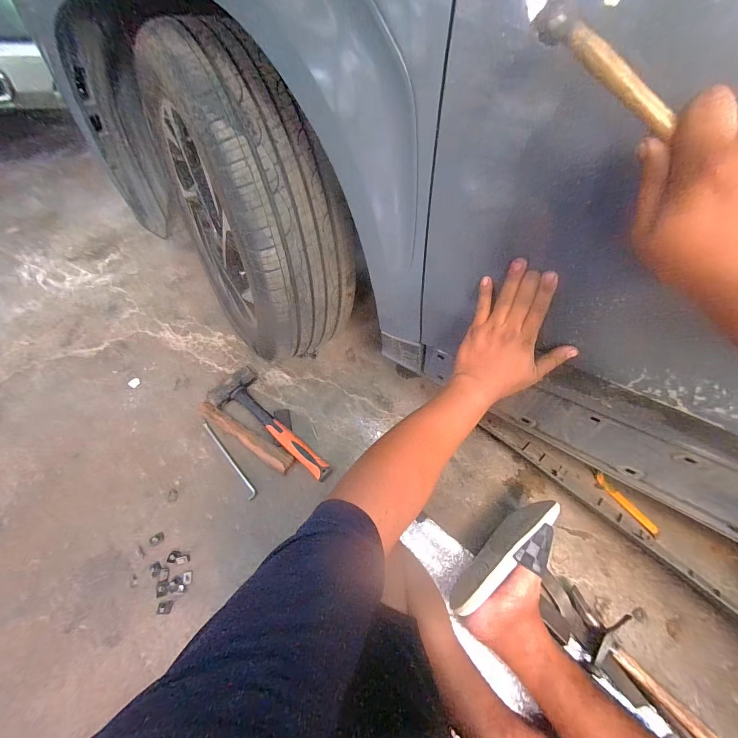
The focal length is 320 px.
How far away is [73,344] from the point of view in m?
1.005

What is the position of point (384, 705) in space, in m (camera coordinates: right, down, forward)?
(0.017, 0.374, 0.359)

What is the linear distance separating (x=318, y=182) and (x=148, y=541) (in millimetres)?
784

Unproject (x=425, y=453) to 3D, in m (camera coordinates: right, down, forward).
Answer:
(0.064, 0.097, 0.370)

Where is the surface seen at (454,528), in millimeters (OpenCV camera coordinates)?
(193, 359, 729)

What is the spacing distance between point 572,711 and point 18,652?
0.915m

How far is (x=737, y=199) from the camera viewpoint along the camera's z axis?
0.199 metres

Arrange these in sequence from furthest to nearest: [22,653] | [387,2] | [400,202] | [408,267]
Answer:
[22,653], [408,267], [400,202], [387,2]

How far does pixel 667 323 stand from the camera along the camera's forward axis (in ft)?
1.190

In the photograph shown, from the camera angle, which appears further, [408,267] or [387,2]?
[408,267]

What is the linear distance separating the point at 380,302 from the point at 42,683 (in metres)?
0.887

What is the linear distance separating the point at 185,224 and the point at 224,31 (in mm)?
643

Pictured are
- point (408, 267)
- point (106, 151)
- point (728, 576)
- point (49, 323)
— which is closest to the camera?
point (408, 267)

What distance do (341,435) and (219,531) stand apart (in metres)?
0.340

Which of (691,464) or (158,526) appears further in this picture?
(158,526)

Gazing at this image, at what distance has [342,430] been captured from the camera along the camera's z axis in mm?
848

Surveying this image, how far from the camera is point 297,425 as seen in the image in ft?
2.774

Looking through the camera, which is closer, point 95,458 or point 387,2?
point 387,2

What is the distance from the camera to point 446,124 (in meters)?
0.346

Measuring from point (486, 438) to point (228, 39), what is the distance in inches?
37.18

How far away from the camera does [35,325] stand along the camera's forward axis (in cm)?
103.0

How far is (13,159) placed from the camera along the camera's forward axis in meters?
1.675

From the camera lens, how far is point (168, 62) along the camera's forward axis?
0.503 m
